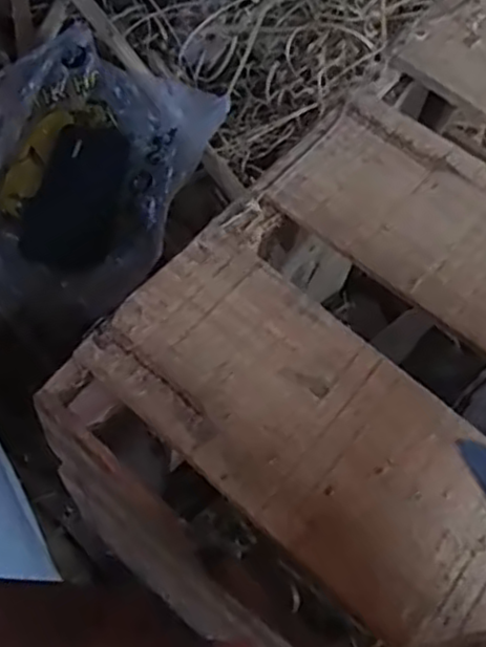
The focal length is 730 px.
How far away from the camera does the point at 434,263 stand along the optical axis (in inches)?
13.59

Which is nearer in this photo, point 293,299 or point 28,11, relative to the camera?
point 293,299

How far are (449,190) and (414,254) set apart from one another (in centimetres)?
4.4

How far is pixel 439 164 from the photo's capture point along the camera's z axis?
1.211ft

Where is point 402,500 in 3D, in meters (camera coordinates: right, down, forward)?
(0.062, 0.069, 0.298)

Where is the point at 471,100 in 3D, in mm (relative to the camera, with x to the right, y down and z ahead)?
(120, -119, 386)

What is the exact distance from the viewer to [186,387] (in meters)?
0.305

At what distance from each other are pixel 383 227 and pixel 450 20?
14.7 cm

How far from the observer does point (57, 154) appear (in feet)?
2.472

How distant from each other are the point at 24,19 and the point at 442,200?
65.9 cm

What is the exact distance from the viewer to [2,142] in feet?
2.388

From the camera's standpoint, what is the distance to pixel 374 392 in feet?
1.034

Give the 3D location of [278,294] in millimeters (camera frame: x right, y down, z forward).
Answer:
(16, -14, 330)

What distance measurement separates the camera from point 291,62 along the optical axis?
83.0 centimetres

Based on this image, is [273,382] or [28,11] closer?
[273,382]

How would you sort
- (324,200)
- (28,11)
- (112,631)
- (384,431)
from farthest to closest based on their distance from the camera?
(28,11) > (324,200) > (384,431) > (112,631)

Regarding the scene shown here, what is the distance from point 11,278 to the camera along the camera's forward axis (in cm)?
73.1

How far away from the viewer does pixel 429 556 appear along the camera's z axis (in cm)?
29.1

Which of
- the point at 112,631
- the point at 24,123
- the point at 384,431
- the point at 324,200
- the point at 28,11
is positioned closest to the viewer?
the point at 112,631

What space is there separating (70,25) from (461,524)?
703 millimetres

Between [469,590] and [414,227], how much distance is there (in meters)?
0.161

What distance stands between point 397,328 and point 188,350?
1.217 feet
